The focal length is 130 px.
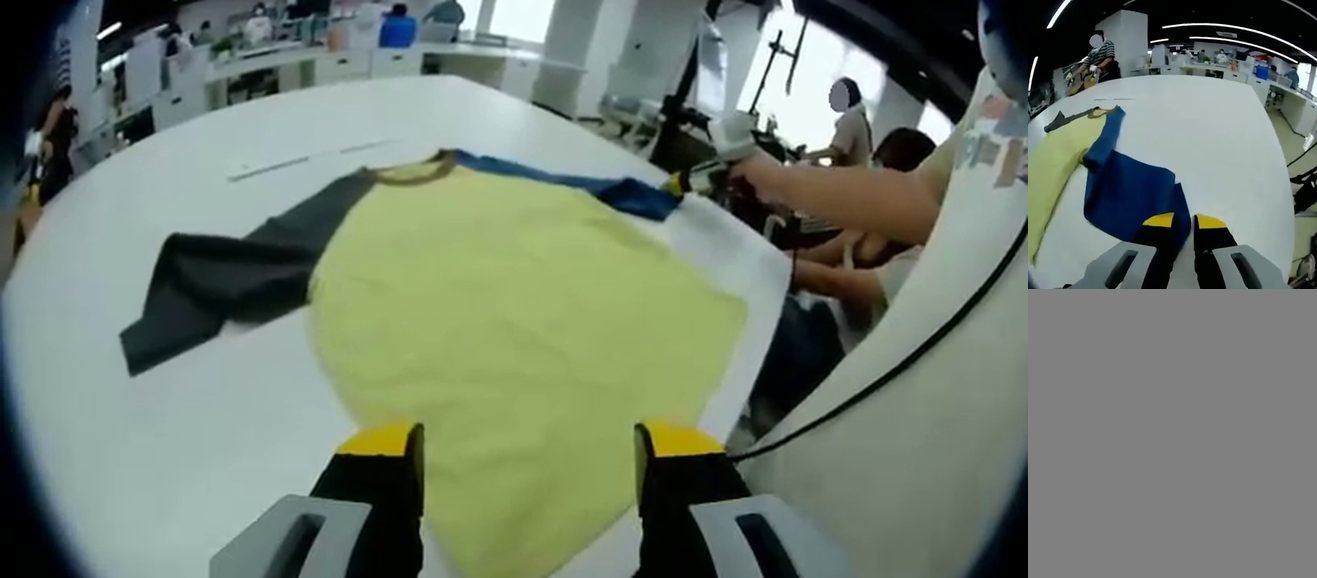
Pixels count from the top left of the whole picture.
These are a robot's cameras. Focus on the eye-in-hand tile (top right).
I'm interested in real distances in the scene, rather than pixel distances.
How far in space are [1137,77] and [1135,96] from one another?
0.588 metres

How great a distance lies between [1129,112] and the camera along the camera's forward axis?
13.15 inches

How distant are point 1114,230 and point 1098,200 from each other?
0.046 m

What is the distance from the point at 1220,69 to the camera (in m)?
1.699

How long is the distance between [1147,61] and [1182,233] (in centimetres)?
300.3

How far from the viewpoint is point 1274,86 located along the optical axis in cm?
200.4

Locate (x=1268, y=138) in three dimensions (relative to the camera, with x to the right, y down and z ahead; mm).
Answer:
(205, -18, 217)

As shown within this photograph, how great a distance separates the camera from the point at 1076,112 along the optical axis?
1.439 ft

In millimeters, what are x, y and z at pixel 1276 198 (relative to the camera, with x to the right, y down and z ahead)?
(135, 69, 114)

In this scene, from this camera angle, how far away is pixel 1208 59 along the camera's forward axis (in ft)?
13.169

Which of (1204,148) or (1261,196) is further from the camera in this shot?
(1204,148)

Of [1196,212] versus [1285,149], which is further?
[1285,149]

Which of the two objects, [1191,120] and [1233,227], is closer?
[1233,227]

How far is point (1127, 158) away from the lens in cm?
17.6

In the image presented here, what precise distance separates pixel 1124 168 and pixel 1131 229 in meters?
0.083

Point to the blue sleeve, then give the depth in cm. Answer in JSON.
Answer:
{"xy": [1133, 192], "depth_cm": 13.1}

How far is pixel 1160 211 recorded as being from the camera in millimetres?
108

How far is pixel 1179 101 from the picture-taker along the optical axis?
368 millimetres
